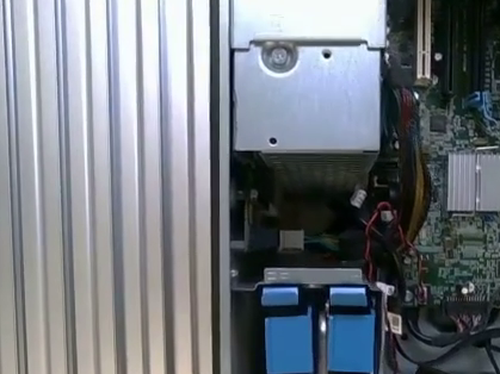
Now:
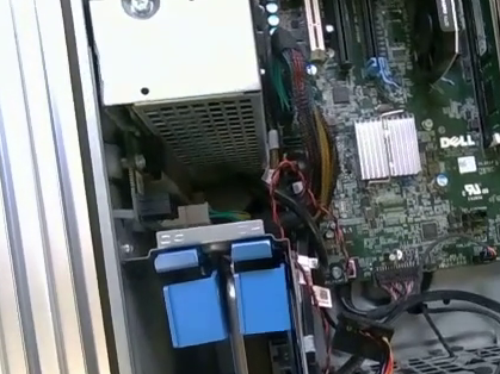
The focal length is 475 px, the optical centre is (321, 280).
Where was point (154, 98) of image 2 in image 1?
[280, 148]
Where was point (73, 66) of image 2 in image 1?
[213, 111]
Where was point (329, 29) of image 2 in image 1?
[438, 57]
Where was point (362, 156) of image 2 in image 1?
[450, 188]
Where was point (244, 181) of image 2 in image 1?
[334, 203]
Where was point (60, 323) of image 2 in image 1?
[147, 305]
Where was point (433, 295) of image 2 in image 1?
[499, 332]
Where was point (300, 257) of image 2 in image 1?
[379, 285]
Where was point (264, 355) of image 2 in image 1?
out of view
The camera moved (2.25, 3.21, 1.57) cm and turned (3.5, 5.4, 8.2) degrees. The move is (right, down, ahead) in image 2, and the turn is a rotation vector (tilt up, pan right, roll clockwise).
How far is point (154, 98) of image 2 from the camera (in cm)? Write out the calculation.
In image 1: (280, 148)
Lens distortion: small
With the camera's turn undone = (280, 148) rotated by (-3.5, -5.4, -8.2) degrees = (219, 187)
Parallax in y = 187 - 98 = 89 px
Pixels from centre = 187 - 280 = -93 px
Depth = (focal length * move down - pixels from centre * move ahead) / parallax = (475 * 3.21 - (-93) * 1.57) / 89 = (1524.75 - (-146.01)) / 89 = 1670.76 / 89 = 18.8 cm
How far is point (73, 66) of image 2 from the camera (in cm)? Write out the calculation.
In image 1: (213, 111)
Lens distortion: small
With the camera's turn undone = (213, 111) rotated by (-3.5, -5.4, -8.2) degrees = (146, 159)
Parallax in y = 159 - 66 = 93 px
Pixels from centre = 159 - 280 = -121 px
Depth = (focal length * move down - pixels from centre * move ahead) / parallax = (475 * 3.21 - (-121) * 1.57) / 93 = (1524.75 - (-189.97)) / 93 = 1714.72 / 93 = 18.4 cm
